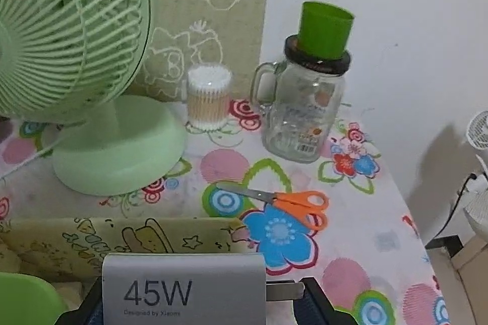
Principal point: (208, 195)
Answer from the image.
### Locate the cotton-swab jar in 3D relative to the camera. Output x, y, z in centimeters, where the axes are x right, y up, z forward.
(0.1, 14.2, 34.5)

